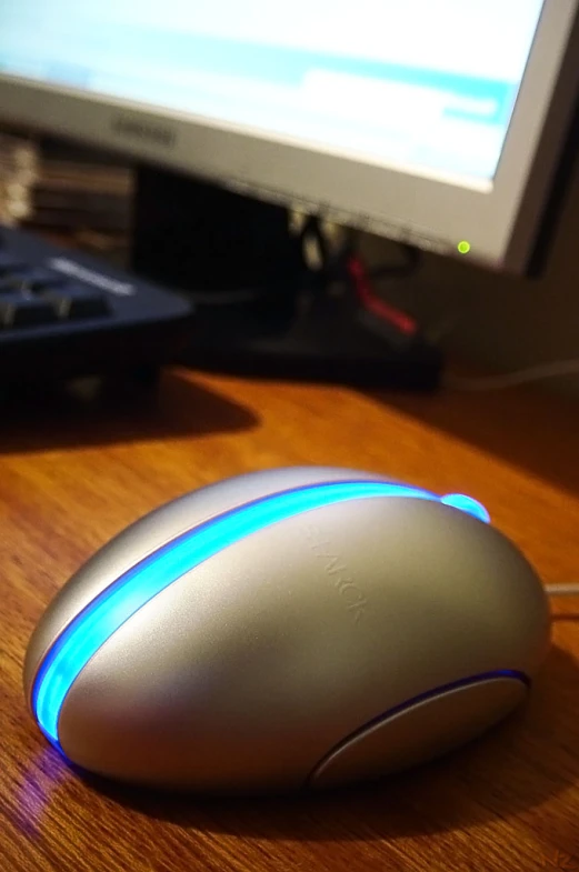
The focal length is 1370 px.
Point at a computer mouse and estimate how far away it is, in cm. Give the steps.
Pixel: (287, 635)
Edges: (25, 675), (545, 595)
Size in pixels = √((545 − 25)² + (675 − 595)²) = 526 px
Actual size ≈ 9.5 cm
Distance from the camera = focal length × actual size ÷ size in pixels = 1370 × 9.5 ÷ 526 = 24.7 cm
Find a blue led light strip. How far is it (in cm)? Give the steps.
Pixel: (172, 571)
Edges: (32, 691), (466, 498)
Size in pixels = √((466 − 32)² + (691 − 498)²) = 475 px
Actual size ≈ 8.7 cm
Distance from the camera = focal length × actual size ÷ size in pixels = 1370 × 8.7 ÷ 475 = 25.1 cm
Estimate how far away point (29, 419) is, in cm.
36.9
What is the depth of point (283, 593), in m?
0.25
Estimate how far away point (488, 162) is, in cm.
35.9
